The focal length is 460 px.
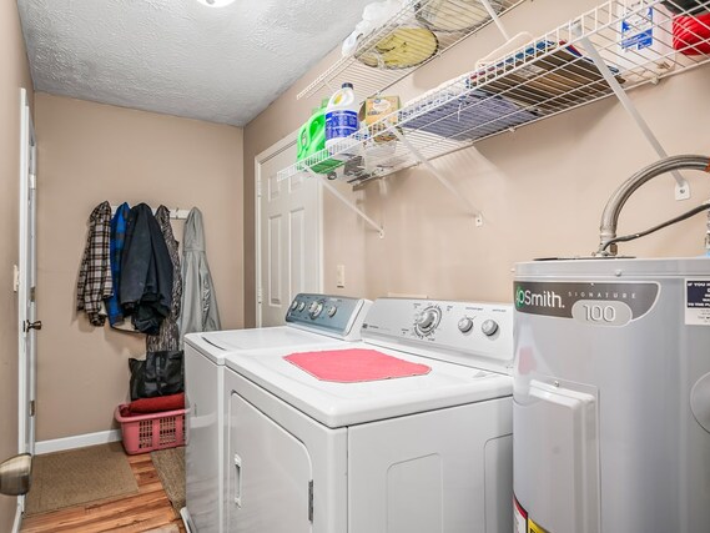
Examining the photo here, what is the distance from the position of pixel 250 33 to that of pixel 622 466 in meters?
2.33

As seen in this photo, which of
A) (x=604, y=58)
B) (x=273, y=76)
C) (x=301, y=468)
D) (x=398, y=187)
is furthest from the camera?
(x=273, y=76)

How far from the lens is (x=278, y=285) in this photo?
3057 mm

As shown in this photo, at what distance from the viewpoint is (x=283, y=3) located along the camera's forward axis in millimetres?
2017

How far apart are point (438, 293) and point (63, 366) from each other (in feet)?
8.76

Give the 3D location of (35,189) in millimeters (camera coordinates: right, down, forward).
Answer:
(-2005, -486, 2911)

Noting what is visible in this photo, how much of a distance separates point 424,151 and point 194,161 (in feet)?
7.71

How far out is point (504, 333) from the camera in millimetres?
1145

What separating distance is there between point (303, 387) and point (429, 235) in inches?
38.1

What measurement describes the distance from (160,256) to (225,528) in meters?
2.17

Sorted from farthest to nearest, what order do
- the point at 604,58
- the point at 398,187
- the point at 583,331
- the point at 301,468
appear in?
1. the point at 398,187
2. the point at 604,58
3. the point at 301,468
4. the point at 583,331

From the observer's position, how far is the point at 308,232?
268 centimetres

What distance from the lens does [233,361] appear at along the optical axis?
1352 mm

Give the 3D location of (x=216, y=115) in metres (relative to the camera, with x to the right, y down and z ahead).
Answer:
(-1.03, -1.12, 3.44)

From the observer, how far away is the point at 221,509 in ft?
4.92

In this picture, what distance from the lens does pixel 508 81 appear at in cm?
113

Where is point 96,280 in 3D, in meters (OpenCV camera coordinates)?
(-1.71, 0.09, 3.06)

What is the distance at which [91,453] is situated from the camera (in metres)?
2.98

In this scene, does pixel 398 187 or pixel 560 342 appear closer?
pixel 560 342

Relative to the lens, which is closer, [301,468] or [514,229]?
[301,468]

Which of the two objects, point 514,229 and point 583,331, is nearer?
point 583,331

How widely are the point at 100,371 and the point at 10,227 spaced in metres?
1.72

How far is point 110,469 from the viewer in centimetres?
272
